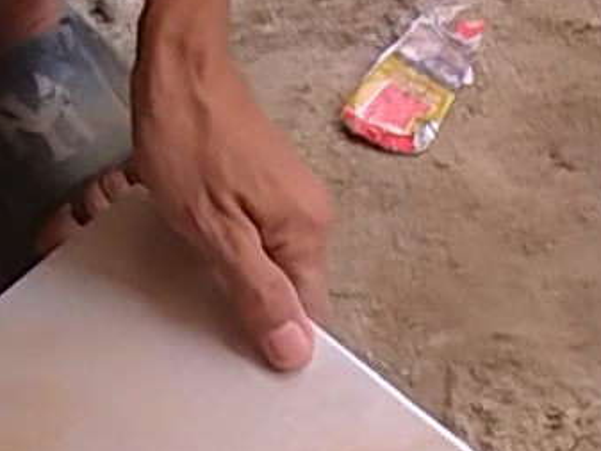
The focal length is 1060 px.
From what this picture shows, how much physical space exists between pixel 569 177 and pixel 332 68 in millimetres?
163

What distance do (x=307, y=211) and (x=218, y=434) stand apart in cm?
9.9

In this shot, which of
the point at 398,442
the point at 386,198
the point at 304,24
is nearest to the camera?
the point at 398,442

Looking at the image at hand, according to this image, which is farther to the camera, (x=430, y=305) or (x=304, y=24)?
(x=304, y=24)

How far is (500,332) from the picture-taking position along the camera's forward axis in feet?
1.732

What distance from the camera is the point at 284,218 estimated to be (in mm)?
452

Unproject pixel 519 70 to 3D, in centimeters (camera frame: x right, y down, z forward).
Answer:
(13.3, -9.4, 63.0)

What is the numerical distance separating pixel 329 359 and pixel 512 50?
0.278m

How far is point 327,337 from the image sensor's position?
0.454 meters

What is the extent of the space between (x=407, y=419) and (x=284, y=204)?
0.338 feet

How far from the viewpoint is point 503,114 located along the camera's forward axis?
61.4cm

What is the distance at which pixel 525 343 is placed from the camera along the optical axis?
1.717ft

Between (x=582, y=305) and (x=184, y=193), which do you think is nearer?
(x=184, y=193)

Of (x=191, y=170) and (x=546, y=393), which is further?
(x=546, y=393)

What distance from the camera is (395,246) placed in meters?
0.569

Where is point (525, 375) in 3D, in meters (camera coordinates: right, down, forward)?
(0.110, 0.073, 0.514)

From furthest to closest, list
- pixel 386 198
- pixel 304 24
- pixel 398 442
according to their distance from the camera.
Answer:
1. pixel 304 24
2. pixel 386 198
3. pixel 398 442

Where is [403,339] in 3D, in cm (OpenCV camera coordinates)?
(5.3, 5.8, 54.0)

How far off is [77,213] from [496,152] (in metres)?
0.235

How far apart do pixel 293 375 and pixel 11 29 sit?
0.838 ft

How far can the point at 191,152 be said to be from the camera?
1.463 feet

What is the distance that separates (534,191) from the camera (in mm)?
582

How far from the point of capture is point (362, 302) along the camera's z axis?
0.557m
